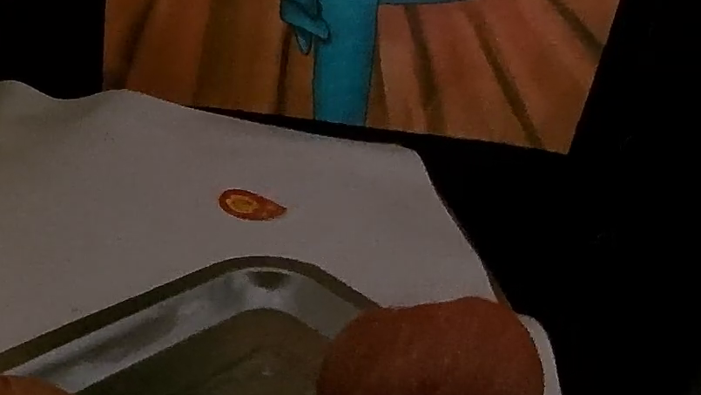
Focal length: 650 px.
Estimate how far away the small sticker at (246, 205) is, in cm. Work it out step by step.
Actual size ≈ 3.7 cm
Edge pixels: (219, 196), (278, 217)
Size in the image = √((278 - 219)² + (217 - 196)²) = 63 px
Depth = focal length · actual size / size in the image = 650 · 3.7 / 63 = 38.2 cm
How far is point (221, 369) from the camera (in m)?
0.25
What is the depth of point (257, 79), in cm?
70.6
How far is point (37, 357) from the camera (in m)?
0.22
